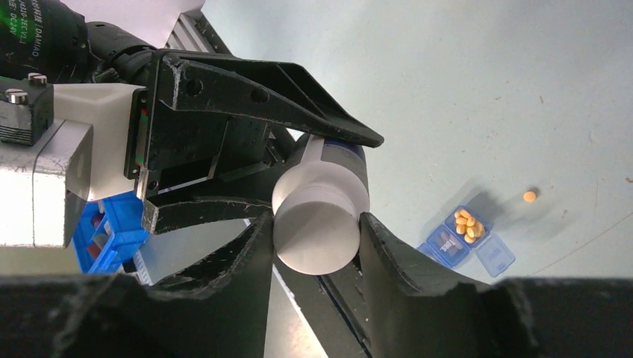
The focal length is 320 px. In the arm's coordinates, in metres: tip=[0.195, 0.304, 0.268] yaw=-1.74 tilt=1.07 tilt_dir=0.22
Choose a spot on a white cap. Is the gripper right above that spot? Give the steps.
White cap: at (315, 229)
Spot straight below the gripper: (317, 217)
Error right in the image ≈ 0.008 m
Error up in the image ≈ -0.005 m
Image right, in the arm's axes = (cos(yaw), sin(yaw)) = (cos(-1.74), sin(-1.74)) = (-0.168, -0.986)
Image up, in the arm's axes = (-sin(yaw), cos(yaw)) = (0.986, -0.168)
Move = error right * image right + error up * image up = 0.008 * (-0.168, -0.986) + (-0.005) * (0.986, -0.168) = (-0.006, -0.007) m
New position = tip + move = (0.195, 0.304) + (-0.006, -0.007) = (0.189, 0.297) m
Distance to move = sqrt((-0.006)^2 + (-0.007)^2) = 0.009 m
Lined up (within 0.02 m)? 0.009 < 0.02, so yes
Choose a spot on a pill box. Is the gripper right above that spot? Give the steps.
Pill box: at (449, 221)
Spot straight below the gripper: (317, 217)
Error right in the image ≈ 0.004 m
Error up in the image ≈ -0.014 m
Image right, in the arm's axes = (cos(yaw), sin(yaw)) = (cos(-1.74), sin(-1.74)) = (-0.168, -0.986)
Image up, in the arm's axes = (-sin(yaw), cos(yaw)) = (0.986, -0.168)
Move = error right * image right + error up * image up = 0.004 * (-0.168, -0.986) + (-0.014) * (0.986, -0.168) = (-0.014, -0.002) m
New position = tip + move = (0.195, 0.304) + (-0.014, -0.002) = (0.181, 0.302) m
Distance to move = sqrt((-0.014)^2 + (-0.002)^2) = 0.014 m
Lined up (within 0.02 m)? 0.014 < 0.02, so yes
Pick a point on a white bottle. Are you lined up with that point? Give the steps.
White bottle: at (322, 190)
Spot straight below the gripper: (317, 217)
Error right in the image ≈ 0.010 m
Error up in the image ≈ 0.012 m
Image right, in the arm's axes = (cos(yaw), sin(yaw)) = (cos(-1.74), sin(-1.74)) = (-0.168, -0.986)
Image up, in the arm's axes = (-sin(yaw), cos(yaw)) = (0.986, -0.168)
Move = error right * image right + error up * image up = 0.010 * (-0.168, -0.986) + 0.012 * (0.986, -0.168) = (0.010, -0.012) m
New position = tip + move = (0.195, 0.304) + (0.010, -0.012) = (0.205, 0.292) m
Distance to move = sqrt(0.010^2 + (-0.012)^2) = 0.016 m
Lined up (within 0.02 m)? 0.016 < 0.02, so yes
